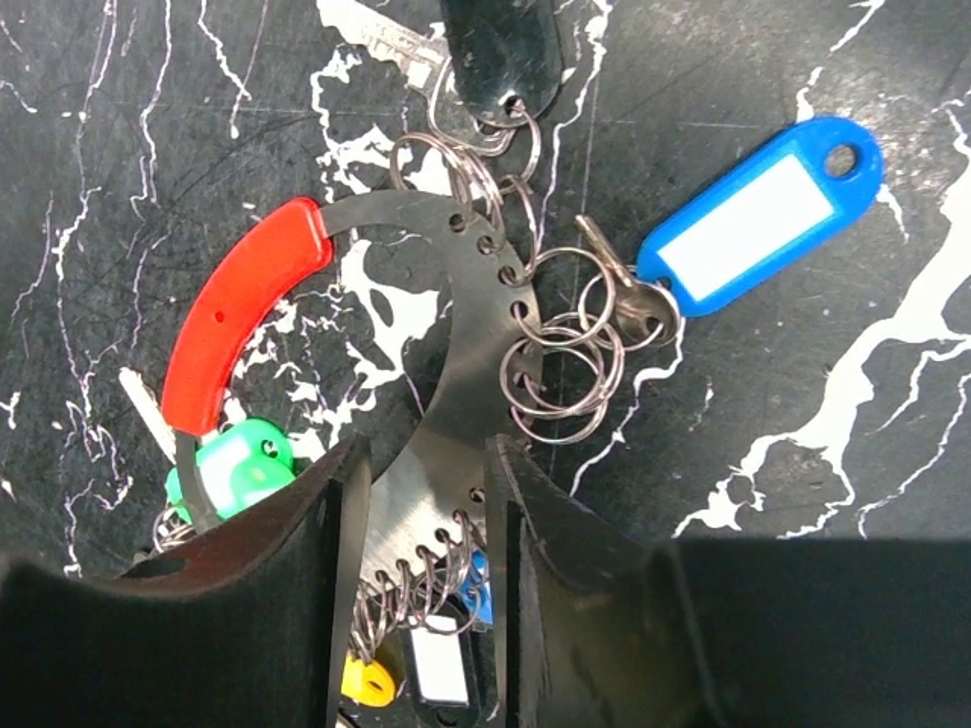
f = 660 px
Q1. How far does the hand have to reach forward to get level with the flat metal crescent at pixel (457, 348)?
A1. Approx. 24 millimeters.

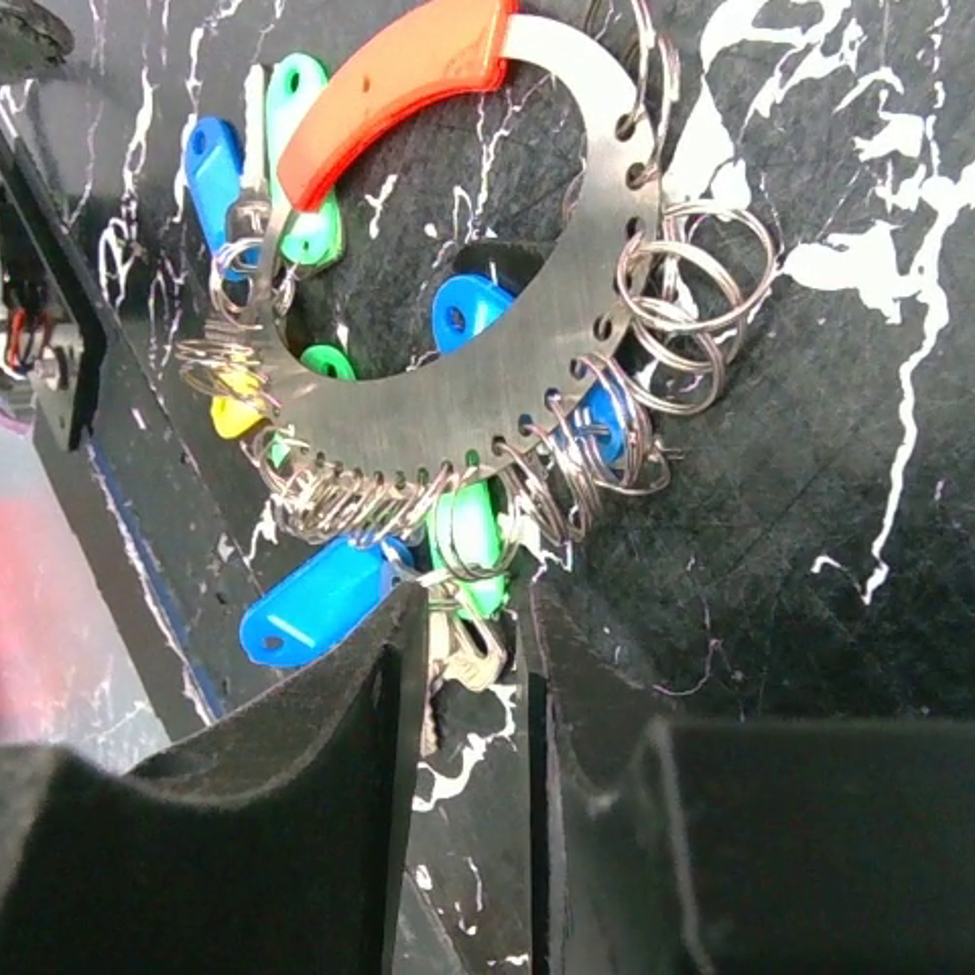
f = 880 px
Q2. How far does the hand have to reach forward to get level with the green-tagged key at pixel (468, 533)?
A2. Approx. 31 millimeters.

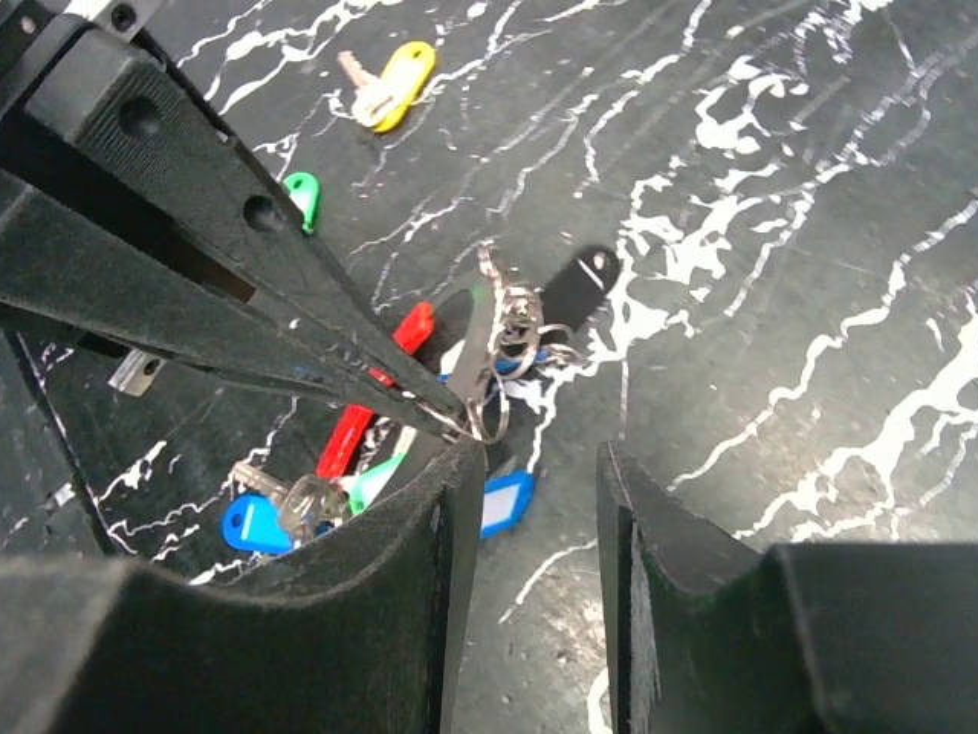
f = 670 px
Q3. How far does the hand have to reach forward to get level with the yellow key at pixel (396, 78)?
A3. Approx. 222 millimeters.

